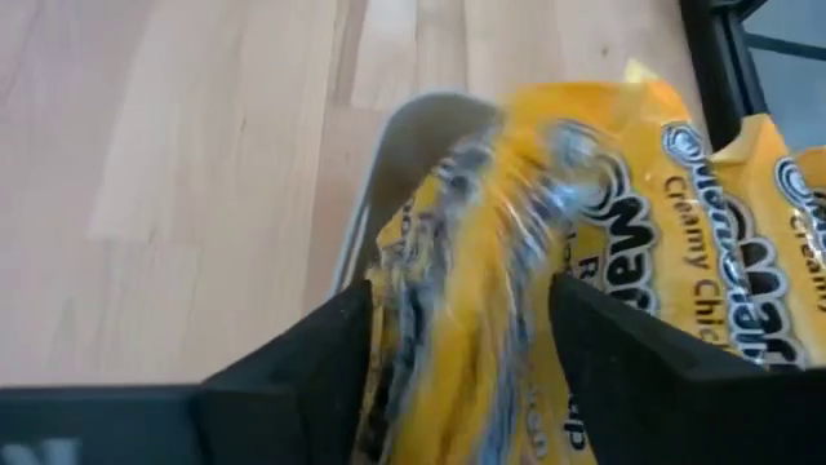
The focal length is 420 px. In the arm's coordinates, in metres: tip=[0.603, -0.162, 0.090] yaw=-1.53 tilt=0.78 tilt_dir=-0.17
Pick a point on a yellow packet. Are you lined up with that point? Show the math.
Yellow packet: at (478, 297)
Spot straight below the gripper: (454, 303)
Gap right in the picture ≈ 0.002 m
Gap up in the picture ≈ -0.001 m
Picture right, in the arm's axes = (cos(yaw), sin(yaw)) = (cos(-1.53), sin(-1.53)) = (0.041, -0.999)
Picture up, in the arm's axes = (-sin(yaw), cos(yaw)) = (0.999, 0.041)
Move = gap right × picture right + gap up × picture up = 0.002 × (0.041, -0.999) + (-0.001) × (0.999, 0.041) = (-0.001, -0.002) m
New position = tip + move = (0.603, -0.162) + (-0.001, -0.002) = (0.602, -0.164) m
Length of the move = √((-0.001)² + (-0.002)²) = 0.002 m
Lined up (within 0.02 m)? 0.002 < 0.02, so yes
